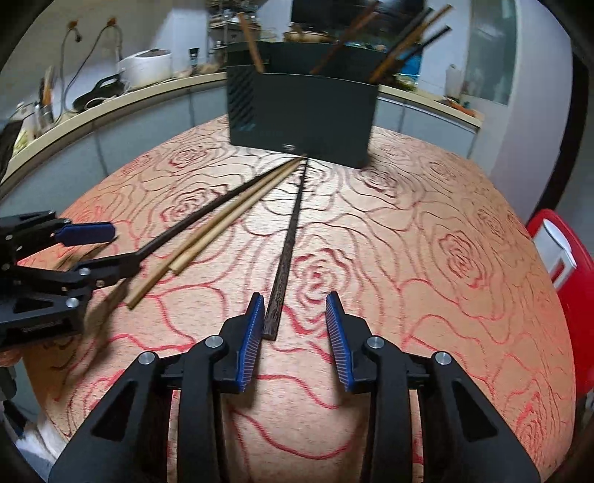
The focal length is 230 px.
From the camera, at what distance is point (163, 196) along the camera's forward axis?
0.21m

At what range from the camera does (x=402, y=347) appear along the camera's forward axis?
0.376 feet

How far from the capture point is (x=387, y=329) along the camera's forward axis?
12.4 cm

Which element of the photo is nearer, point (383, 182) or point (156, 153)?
point (383, 182)

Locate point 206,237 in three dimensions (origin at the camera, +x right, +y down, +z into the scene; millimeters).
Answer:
(-68, -5, 168)

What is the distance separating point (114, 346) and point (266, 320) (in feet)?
0.33

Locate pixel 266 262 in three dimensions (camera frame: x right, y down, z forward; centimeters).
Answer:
(-2.0, 1.3, 15.7)

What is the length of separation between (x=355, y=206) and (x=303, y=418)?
7.26 inches

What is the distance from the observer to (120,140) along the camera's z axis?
1.672 ft

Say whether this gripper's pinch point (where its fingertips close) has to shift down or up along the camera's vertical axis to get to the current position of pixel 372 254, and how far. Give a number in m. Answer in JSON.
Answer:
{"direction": "up", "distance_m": 0.028}

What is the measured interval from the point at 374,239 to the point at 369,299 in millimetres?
60

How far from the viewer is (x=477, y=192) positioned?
0.29 metres

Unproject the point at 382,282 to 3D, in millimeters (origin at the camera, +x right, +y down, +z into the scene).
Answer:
(61, 27, 150)

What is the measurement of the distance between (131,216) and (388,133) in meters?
0.51

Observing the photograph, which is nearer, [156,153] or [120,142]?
[156,153]

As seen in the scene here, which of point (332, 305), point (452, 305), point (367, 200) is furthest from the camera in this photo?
point (367, 200)

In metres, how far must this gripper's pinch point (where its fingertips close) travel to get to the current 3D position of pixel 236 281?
0.04

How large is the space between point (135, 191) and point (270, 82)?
0.705ft

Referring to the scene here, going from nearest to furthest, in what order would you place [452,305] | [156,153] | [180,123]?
[452,305] → [156,153] → [180,123]

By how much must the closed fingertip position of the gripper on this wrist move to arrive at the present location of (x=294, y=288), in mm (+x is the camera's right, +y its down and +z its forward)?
(-1, -8, 14)

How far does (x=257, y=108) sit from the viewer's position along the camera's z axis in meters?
0.27

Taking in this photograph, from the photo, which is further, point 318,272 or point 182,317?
point 318,272

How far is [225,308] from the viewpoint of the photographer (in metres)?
0.13

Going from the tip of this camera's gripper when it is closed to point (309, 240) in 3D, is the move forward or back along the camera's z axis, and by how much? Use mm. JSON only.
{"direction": "forward", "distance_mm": 47}

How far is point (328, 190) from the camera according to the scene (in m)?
0.23

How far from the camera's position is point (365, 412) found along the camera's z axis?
0.09 metres

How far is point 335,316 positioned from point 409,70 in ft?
5.51
